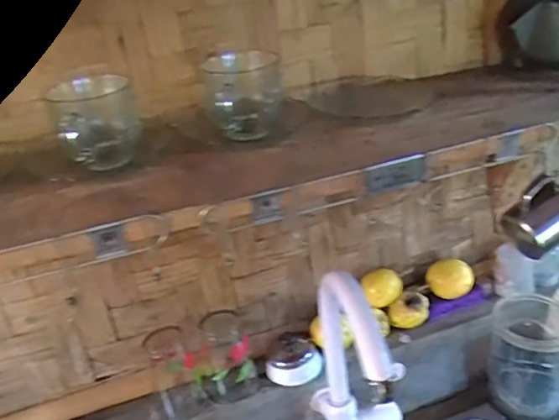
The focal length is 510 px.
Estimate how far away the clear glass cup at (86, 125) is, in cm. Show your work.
Edge pixels: (92, 66), (91, 170)
True size ≈ 9.8 cm
Size in the image = √((92 - 91)² + (170 - 66)²) = 104 px
Depth = focal length × true size / size in the image = 510 × 9.8 / 104 = 48.1 cm
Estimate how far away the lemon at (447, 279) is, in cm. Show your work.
Edge pixels: (425, 279), (475, 279)
True size ≈ 7.1 cm
Size in the image = 475 - 425 = 50 px
Depth = focal length × true size / size in the image = 510 × 7.1 / 50 = 72.4 cm
